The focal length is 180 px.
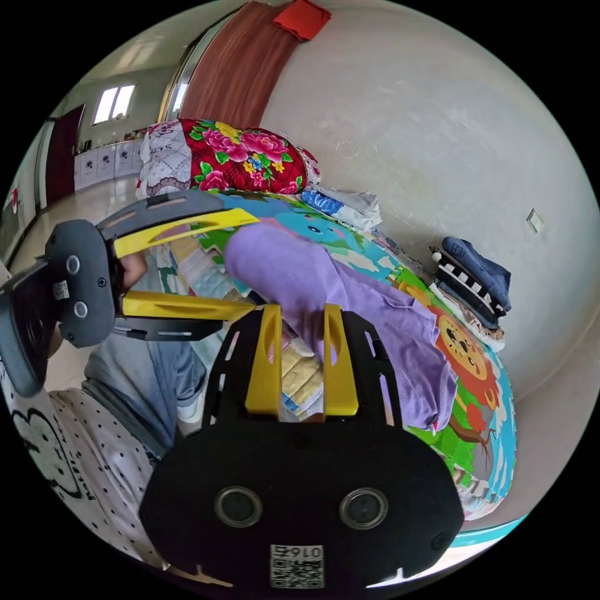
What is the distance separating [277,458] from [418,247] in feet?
4.74

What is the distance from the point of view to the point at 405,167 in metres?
0.88

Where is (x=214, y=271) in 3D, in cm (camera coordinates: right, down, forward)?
(-21.1, -8.7, 39.1)

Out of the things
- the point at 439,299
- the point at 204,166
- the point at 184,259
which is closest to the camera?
the point at 184,259

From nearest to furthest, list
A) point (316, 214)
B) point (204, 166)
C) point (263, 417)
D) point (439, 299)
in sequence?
point (263, 417) < point (204, 166) < point (439, 299) < point (316, 214)

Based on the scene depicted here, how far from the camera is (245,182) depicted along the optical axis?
771 millimetres

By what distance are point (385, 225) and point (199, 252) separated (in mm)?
1279

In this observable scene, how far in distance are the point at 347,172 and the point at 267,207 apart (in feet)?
2.94

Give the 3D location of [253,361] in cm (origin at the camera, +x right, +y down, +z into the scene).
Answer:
(-2.2, 2.5, 7.7)

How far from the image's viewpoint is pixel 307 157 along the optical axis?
1.09 meters

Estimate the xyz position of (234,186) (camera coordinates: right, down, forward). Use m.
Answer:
(-0.343, -0.621, 0.748)

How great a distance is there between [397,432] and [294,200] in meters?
1.24

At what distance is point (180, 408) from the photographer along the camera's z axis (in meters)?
0.59

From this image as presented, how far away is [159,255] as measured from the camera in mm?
442

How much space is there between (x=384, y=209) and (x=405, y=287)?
818mm

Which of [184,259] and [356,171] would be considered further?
[356,171]

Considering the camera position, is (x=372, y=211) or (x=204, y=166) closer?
(x=204, y=166)

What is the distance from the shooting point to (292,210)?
0.84m

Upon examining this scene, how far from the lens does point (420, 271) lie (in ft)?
3.25

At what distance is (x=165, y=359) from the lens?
407 mm

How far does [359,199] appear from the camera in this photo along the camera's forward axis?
0.99m

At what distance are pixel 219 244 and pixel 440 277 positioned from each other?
0.99 meters

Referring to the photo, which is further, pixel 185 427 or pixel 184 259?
pixel 185 427
